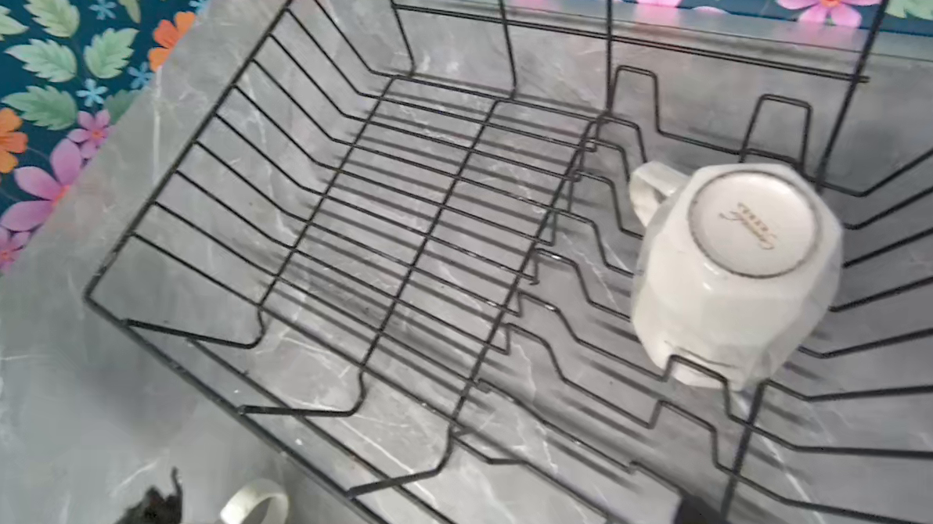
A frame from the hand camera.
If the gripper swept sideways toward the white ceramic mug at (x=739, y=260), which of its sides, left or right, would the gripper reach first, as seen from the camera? left
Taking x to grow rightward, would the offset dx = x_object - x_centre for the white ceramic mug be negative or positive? positive
